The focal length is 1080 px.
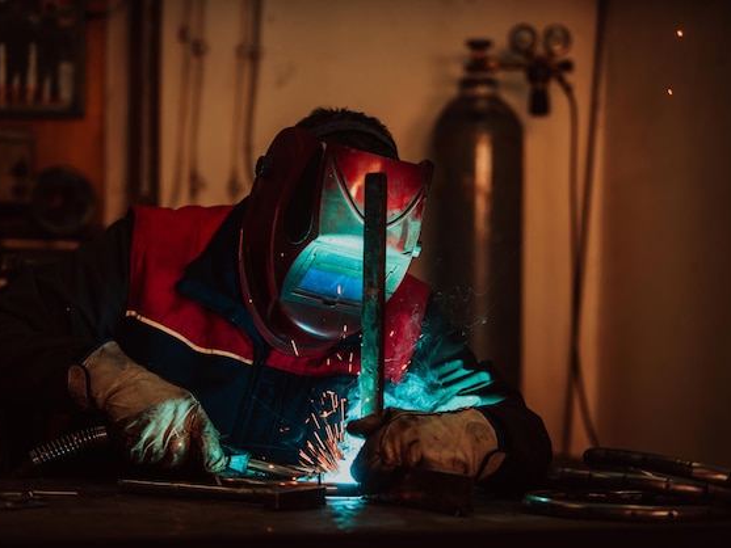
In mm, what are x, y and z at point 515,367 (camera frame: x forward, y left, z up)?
(4244, -587, -368)

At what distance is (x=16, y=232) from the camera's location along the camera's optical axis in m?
4.05

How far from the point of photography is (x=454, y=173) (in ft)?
13.9

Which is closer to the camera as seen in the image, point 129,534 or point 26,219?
point 129,534

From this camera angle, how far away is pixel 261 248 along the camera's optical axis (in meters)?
2.25

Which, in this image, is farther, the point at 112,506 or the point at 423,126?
the point at 423,126

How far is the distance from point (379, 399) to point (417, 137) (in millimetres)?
2648

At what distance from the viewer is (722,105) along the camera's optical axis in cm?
363

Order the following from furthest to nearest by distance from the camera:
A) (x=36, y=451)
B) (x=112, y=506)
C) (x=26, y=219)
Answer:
(x=26, y=219) > (x=36, y=451) > (x=112, y=506)

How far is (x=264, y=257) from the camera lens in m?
2.23

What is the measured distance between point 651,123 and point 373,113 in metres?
1.10

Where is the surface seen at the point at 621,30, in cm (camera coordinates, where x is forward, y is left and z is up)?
(449, -106, 101)

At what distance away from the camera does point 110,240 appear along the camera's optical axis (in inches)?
95.9

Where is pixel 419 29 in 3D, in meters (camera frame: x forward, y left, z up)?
(4.46, -0.22, 1.01)

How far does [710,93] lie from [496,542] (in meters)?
2.68

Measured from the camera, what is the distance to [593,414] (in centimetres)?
459

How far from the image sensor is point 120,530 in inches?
54.6

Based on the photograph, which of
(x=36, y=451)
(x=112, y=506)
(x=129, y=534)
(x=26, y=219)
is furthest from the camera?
(x=26, y=219)

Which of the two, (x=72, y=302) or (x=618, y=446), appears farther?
(x=618, y=446)

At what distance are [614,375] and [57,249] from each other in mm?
2287

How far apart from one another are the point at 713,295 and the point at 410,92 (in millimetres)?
1499

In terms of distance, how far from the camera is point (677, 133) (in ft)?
13.1

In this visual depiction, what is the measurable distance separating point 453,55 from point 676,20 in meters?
0.92
